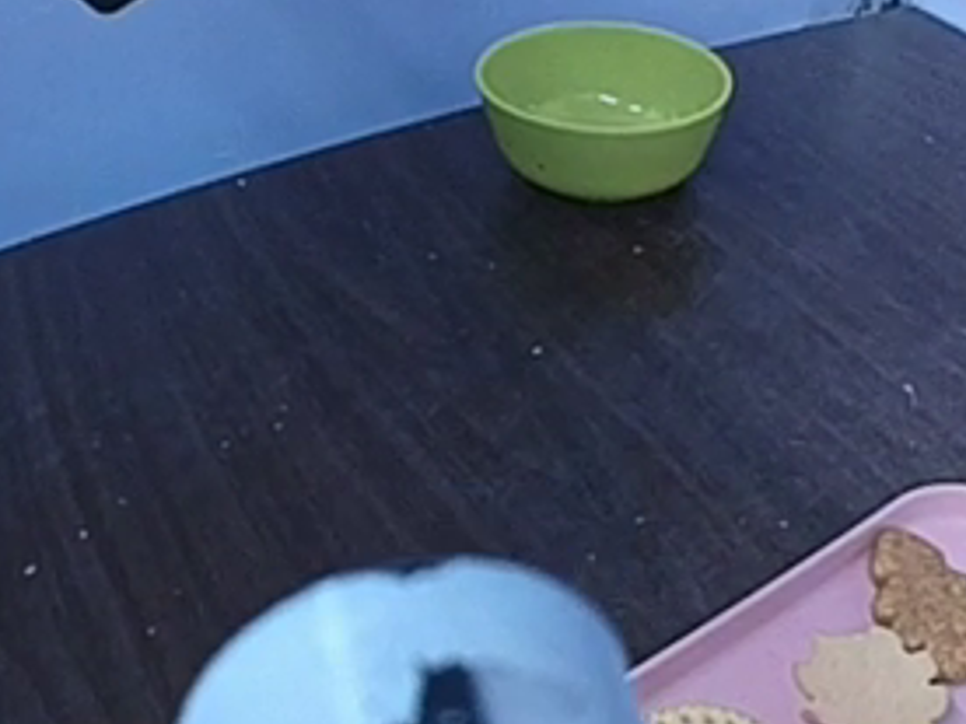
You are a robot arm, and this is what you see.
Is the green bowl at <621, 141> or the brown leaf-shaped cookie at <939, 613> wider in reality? the green bowl
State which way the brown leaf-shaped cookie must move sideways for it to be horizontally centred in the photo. left
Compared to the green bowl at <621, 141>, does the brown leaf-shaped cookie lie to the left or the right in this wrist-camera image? right
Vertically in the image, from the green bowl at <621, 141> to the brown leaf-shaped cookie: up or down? down
